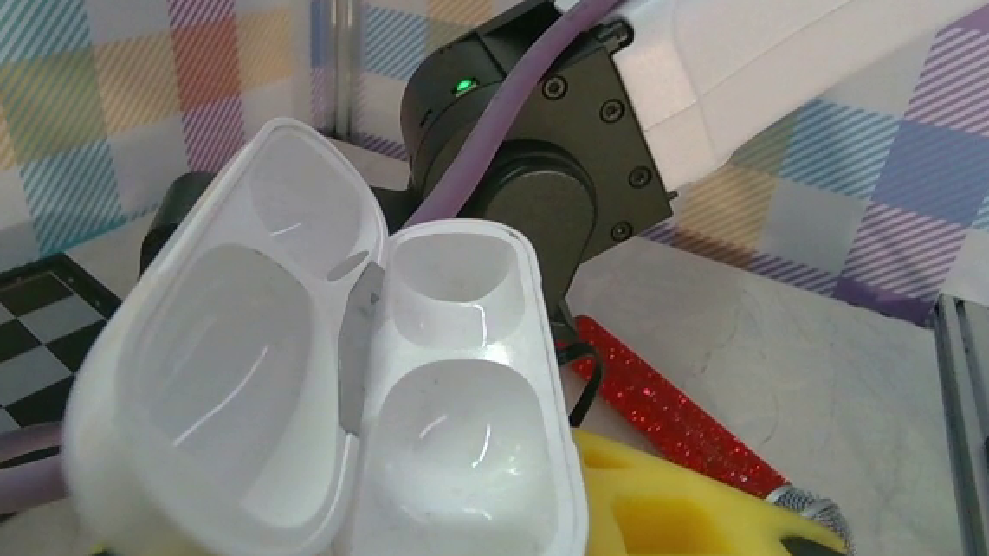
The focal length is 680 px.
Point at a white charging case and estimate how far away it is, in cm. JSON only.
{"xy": [288, 402], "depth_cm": 6.0}
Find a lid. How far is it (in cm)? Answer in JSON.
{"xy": [238, 338], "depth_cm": 5.9}
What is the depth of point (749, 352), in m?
0.56
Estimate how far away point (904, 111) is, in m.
0.64
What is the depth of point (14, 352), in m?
0.43
